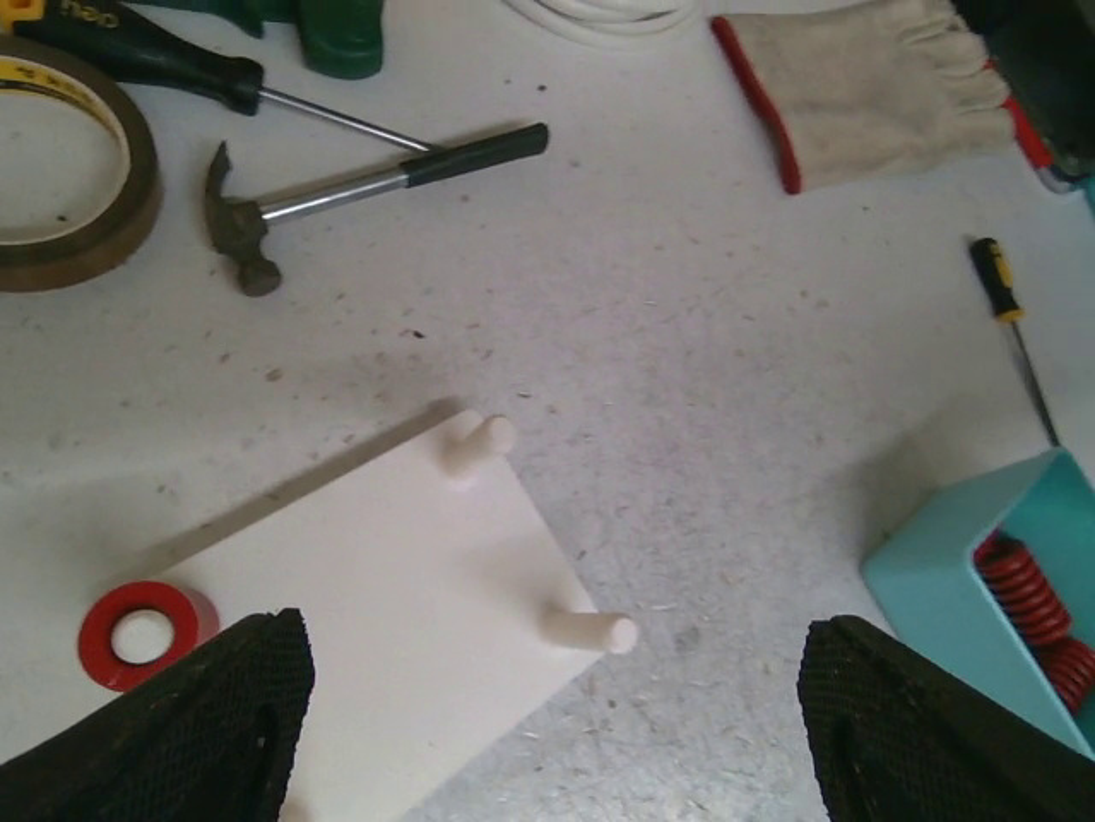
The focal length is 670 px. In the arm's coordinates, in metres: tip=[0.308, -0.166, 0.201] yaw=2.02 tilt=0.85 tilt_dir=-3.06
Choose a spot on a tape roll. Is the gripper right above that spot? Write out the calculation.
Tape roll: at (192, 615)
Spot straight below the gripper: (390, 652)
Gap right in the image ≈ -0.063 m
Gap up in the image ≈ 0.009 m
Image right, in the arm's axes = (cos(yaw), sin(yaw)) = (cos(2.02), sin(2.02)) = (-0.434, 0.901)
Image up, in the arm's axes = (-sin(yaw), cos(yaw)) = (-0.901, -0.434)
Move = gap right * image right + gap up * image up = -0.063 * (-0.434, 0.901) + 0.009 * (-0.901, -0.434) = (0.019, -0.061) m
New position = tip + move = (0.308, -0.166) + (0.019, -0.061) = (0.327, -0.227) m
Distance to move = sqrt(0.019^2 + (-0.061)^2) = 0.064 m
Lined up (within 0.02 m)? 0.064 >= 0.02, so no
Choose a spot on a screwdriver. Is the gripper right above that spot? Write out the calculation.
Screwdriver: at (100, 33)
Spot straight below the gripper: (390, 652)
Gap right in the image ≈ -0.135 m
Gap up in the image ≈ 0.232 m
Image right, in the arm's axes = (cos(yaw), sin(yaw)) = (cos(2.02), sin(2.02)) = (-0.434, 0.901)
Image up, in the arm's axes = (-sin(yaw), cos(yaw)) = (-0.901, -0.434)
Move = gap right * image right + gap up * image up = -0.135 * (-0.434, 0.901) + 0.232 * (-0.901, -0.434) = (-0.150, -0.222) m
New position = tip + move = (0.308, -0.166) + (-0.150, -0.222) = (0.158, -0.388) m
Distance to move = sqrt((-0.150)^2 + (-0.222)^2) = 0.268 m
Lined up (within 0.02 m)? 0.268 >= 0.02, so no
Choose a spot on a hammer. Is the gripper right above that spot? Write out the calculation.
Hammer: at (236, 223)
Spot straight below the gripper: (390, 652)
Gap right in the image ≈ -0.077 m
Gap up in the image ≈ 0.166 m
Image right, in the arm's axes = (cos(yaw), sin(yaw)) = (cos(2.02), sin(2.02)) = (-0.434, 0.901)
Image up, in the arm's axes = (-sin(yaw), cos(yaw)) = (-0.901, -0.434)
Move = gap right * image right + gap up * image up = -0.077 * (-0.434, 0.901) + 0.166 * (-0.901, -0.434) = (-0.116, -0.141) m
New position = tip + move = (0.308, -0.166) + (-0.116, -0.141) = (0.192, -0.307) m
Distance to move = sqrt((-0.116)^2 + (-0.141)^2) = 0.183 m
Lined up (within 0.02 m)? 0.183 >= 0.02, so no
